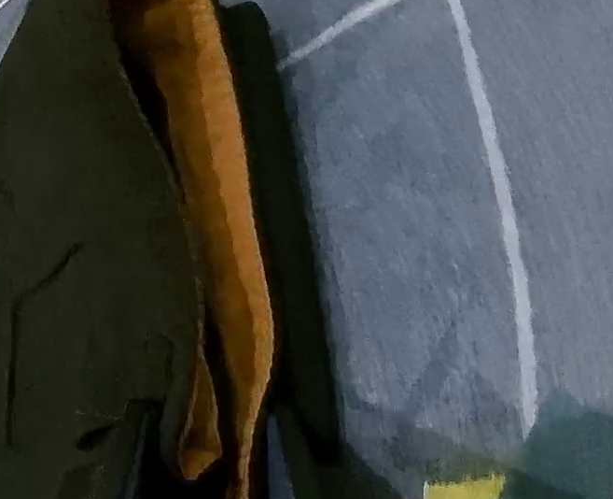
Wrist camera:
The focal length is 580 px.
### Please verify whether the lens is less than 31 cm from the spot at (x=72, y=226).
Yes.

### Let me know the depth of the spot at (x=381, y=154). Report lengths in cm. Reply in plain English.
Somewhere near 13.6 cm.

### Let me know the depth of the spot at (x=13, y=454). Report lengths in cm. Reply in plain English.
The spot at (x=13, y=454) sits about 18.8 cm away.

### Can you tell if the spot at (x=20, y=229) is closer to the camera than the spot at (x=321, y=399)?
No.

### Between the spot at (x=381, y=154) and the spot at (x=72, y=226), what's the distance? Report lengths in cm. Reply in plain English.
That's roughly 9.8 cm.

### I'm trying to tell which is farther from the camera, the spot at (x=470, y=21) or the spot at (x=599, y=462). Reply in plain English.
The spot at (x=470, y=21) sits farther back.

